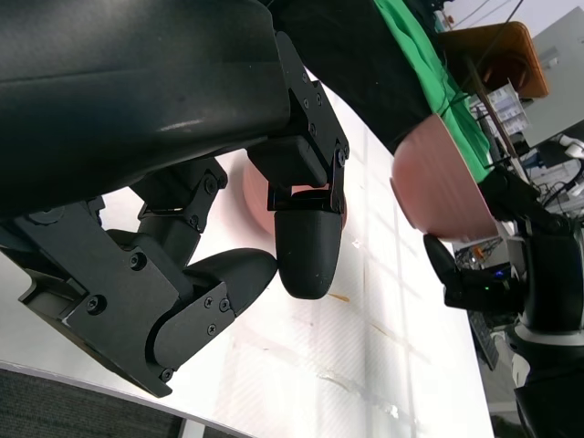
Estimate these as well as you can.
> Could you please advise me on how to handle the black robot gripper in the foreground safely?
Keep your fingers clear of its jaws and make sure it is powered off before touching it.
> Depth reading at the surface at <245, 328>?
28.9 cm
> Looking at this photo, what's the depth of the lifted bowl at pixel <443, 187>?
28.3 cm
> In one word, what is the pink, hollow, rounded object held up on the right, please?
Bowl
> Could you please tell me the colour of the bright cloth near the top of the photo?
Green
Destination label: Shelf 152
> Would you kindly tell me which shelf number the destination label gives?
Shelf 152
